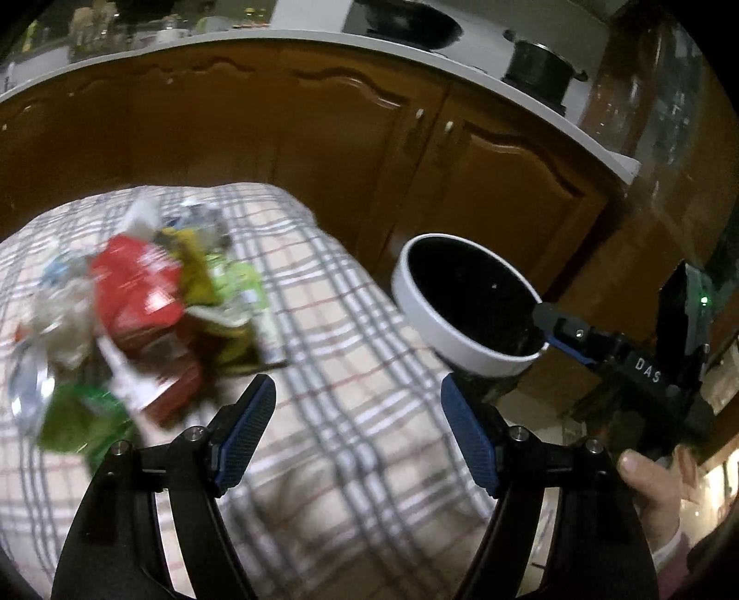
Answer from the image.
Pixel (x=163, y=174) from pixel (x=175, y=359), distance?
1. 1.203 meters
2. 0.802 meters
Answer:
1. 1.203 meters
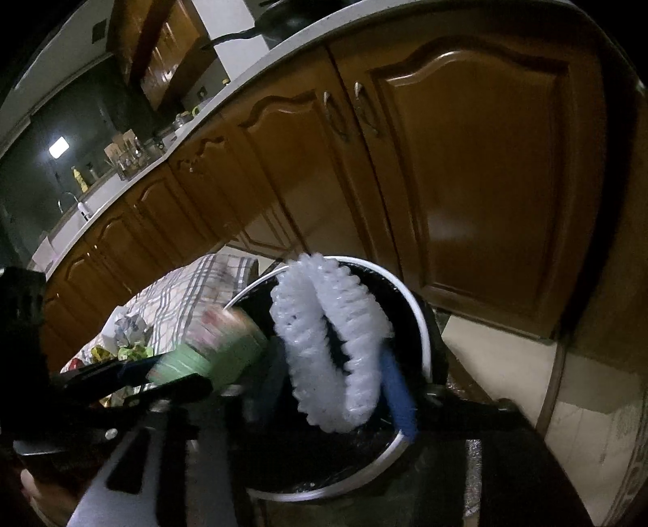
Pixel (x=170, y=200) from pixel (x=253, y=226), distance?
1. 1.440 meters
2. 0.719 meters
Answer:
2. 0.719 meters
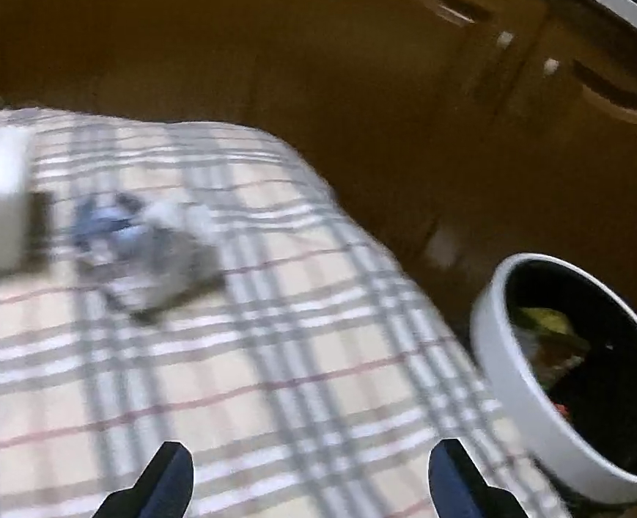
Pixel (x=598, y=121) from pixel (x=351, y=148), distance?
1. 0.594 meters
2. 0.389 meters
3. 0.255 meters
Answer:
2. 0.389 meters
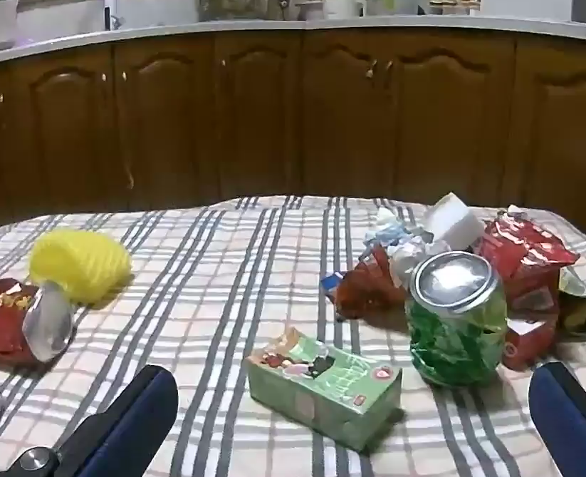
Pixel (x=315, y=167) from pixel (x=228, y=264), distance?
1. 1.273 meters
2. 6.540 meters
3. 3.790 meters
4. 2.197 meters
Answer:
1. 1.273 meters
